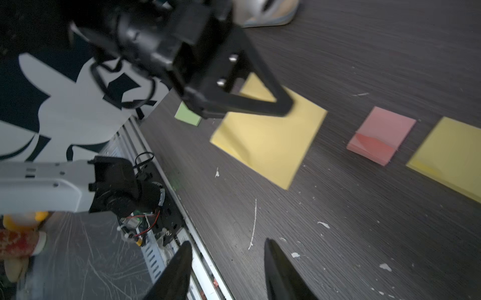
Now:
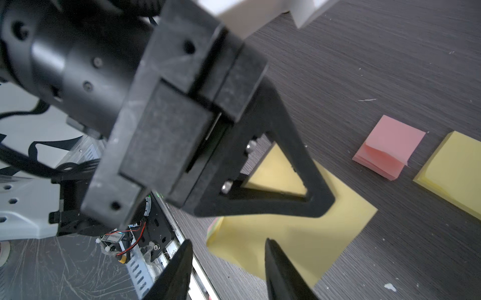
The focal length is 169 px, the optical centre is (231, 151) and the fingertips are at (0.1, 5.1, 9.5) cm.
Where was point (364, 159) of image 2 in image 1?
[357, 147]
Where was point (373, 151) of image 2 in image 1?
[364, 138]
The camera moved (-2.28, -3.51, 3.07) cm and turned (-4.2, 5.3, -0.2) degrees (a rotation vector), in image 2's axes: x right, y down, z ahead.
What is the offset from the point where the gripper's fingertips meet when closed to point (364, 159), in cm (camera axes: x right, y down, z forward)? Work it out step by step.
In image 1: (357, 147)
Lens distortion: small
Corrected for the turn = (357, 147) rotated by (4.2, -5.3, 0.2) degrees = (335, 136)
Parallax in x = 335 - 364 = -29 px
Pixels from centre = 335 - 231 = 104 px
Depth = (focal length · move right - pixels from centre · move ahead) / parallax = (169 · (-2.28) - 104 · 3.07) / (-29) = (-385.32 - 319.28) / (-29) = -704.6 / (-29) = 24.3 cm
Right of the camera = (x - centre x) · depth / focal length = (364 - 231) · 24.3 / 169 = 19.1 cm
Down from the camera = (y - centre y) · depth / focal length = (159 - 151) · 24.3 / 169 = 1.2 cm
From the fingertips = (right, down, depth) - fingertips = (19.1, 1.2, 24.3) - (0.1, 5.1, 9.5) = (19.0, -3.9, 14.8) cm
Between the fingers? no
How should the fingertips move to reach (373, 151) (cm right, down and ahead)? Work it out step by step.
In image 1: (364, 138)
Lens distortion: small
Corrected for the turn = (364, 138) rotated by (4.2, -5.3, 0.2) degrees = (341, 127)
Parallax in x = 341 - 373 = -32 px
Pixels from centre = 341 - 231 = 110 px
Depth = (focal length · move right - pixels from centre · move ahead) / parallax = (169 · (-2.28) - 110 · 3.07) / (-32) = (-385.32 - 337.7) / (-32) = -723.02 / (-32) = 22.6 cm
Right of the camera = (x - centre x) · depth / focal length = (373 - 231) · 22.6 / 169 = 19.0 cm
Down from the camera = (y - centre y) · depth / focal length = (151 - 151) · 22.6 / 169 = 0.0 cm
From the fingertips = (right, down, depth) - fingertips = (19.0, 0.0, 22.6) - (0.1, 5.1, 9.5) = (18.9, -5.1, 13.1) cm
Between the fingers? no
